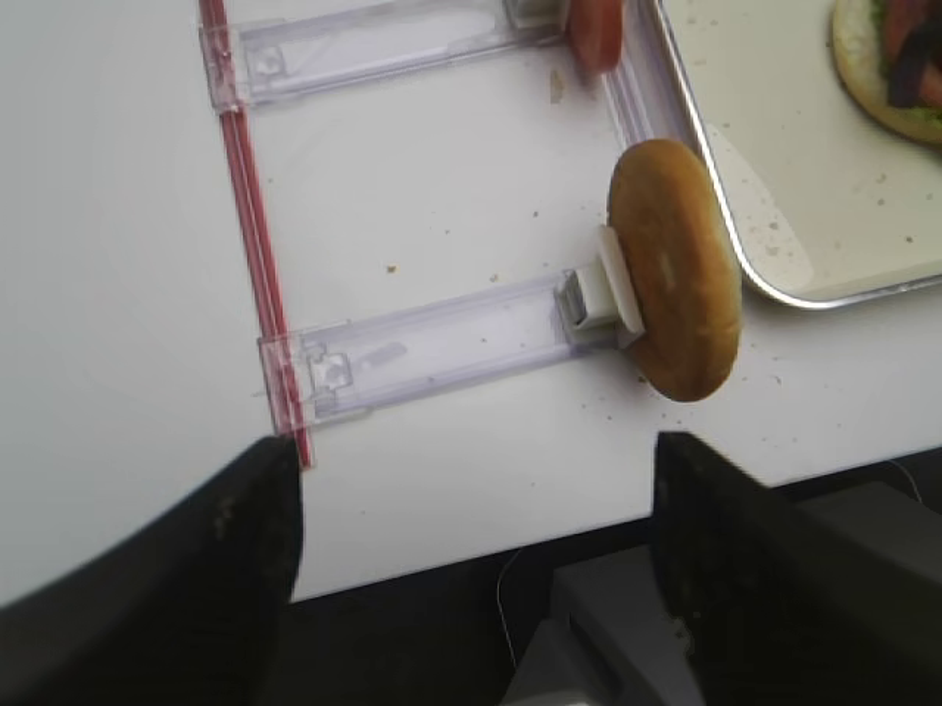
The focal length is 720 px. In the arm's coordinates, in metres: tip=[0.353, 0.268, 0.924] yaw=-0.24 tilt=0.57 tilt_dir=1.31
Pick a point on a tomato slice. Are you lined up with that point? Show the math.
Tomato slice: at (596, 25)
Where the gripper would land: (464, 470)
Offset right in the picture ~ 0.049 m
Offset up in the picture ~ 0.163 m
Picture right, in the arm's axes = (cos(yaw), sin(yaw)) = (cos(-0.24), sin(-0.24)) = (0.971, -0.238)
Picture up, in the arm's axes = (-sin(yaw), cos(yaw)) = (0.238, 0.971)
Move = offset right * picture right + offset up * picture up = 0.049 * (0.971, -0.238) + 0.163 * (0.238, 0.971) = (0.086, 0.147) m
New position = tip + move = (0.353, 0.268) + (0.086, 0.147) = (0.439, 0.415) m
Length of the move = sqrt(0.086**2 + 0.147**2) = 0.170 m
Lined up (within 0.02 m)? 0.170 >= 0.02, so no
